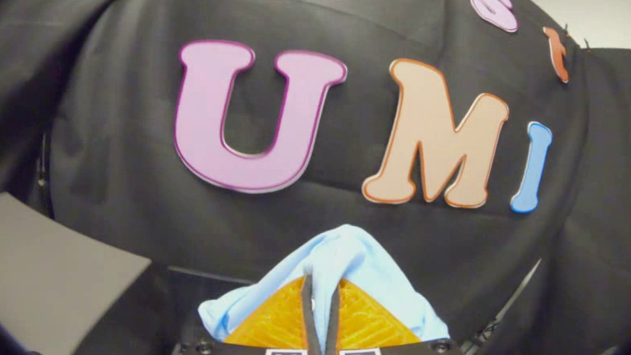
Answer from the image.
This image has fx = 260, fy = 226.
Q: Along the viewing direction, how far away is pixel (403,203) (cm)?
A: approx. 46.9 centimetres
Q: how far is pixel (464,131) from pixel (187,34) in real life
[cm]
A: approx. 57.3 centimetres
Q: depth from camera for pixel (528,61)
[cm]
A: approx. 45.8 centimetres
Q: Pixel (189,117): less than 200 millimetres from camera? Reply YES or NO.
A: NO
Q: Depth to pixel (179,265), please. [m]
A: approx. 0.455 metres
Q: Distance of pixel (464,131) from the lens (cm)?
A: approx. 44.9 centimetres
